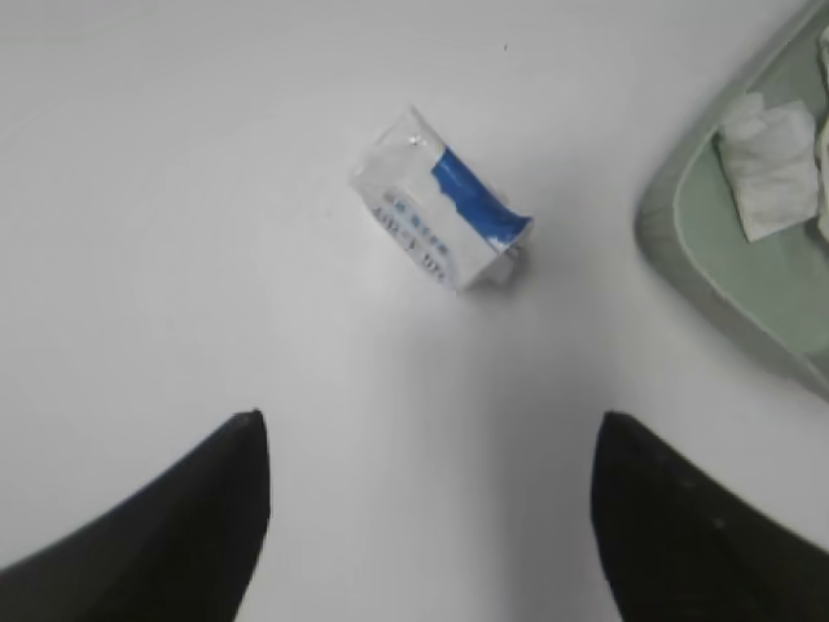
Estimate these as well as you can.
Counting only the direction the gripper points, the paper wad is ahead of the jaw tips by 0.21 m.
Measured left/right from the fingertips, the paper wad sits 0.16 m right.
